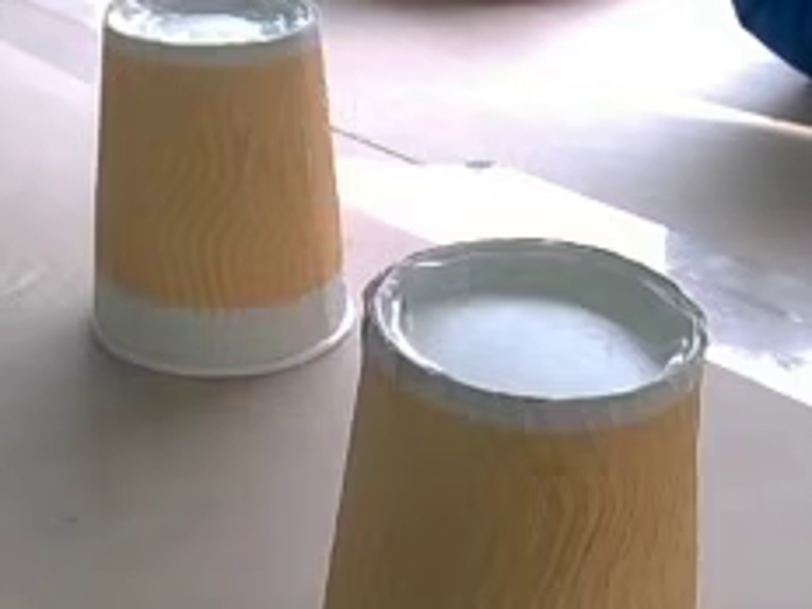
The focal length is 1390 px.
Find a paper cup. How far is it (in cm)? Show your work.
Location: (211, 208)
Edges: (99, 180), (334, 180)
Apparent size = 334 - 99 = 235 px
Actual size ≈ 6.1 cm
Distance = focal length · actual size / apparent size = 1390 · 6.1 / 235 = 36.1 cm
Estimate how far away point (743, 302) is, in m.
0.383
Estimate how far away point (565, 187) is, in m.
0.452
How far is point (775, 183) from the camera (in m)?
0.453
